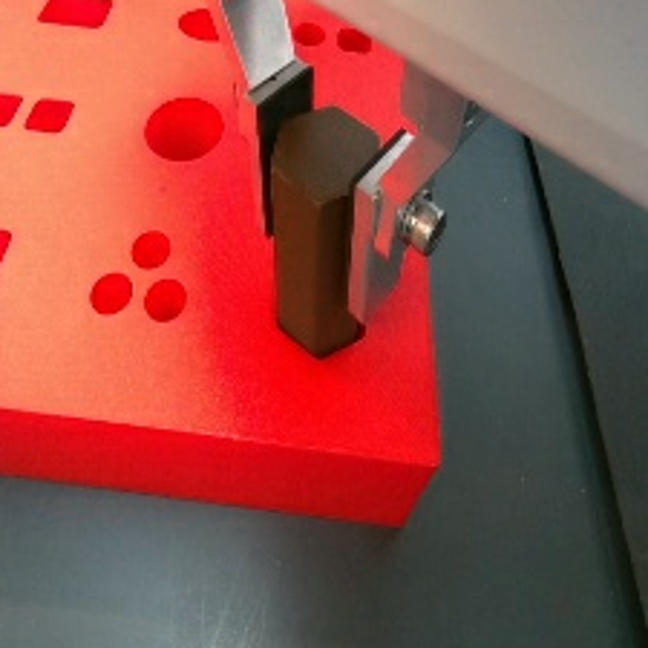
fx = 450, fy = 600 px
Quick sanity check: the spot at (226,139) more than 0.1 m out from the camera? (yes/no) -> Yes.
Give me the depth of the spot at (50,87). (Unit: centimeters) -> I'd say 21.0 cm.
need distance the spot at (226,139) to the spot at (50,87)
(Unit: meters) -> I'd say 0.090 m.
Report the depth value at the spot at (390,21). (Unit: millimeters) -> About 78 mm from the camera.
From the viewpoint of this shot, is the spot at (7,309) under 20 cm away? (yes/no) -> Yes.
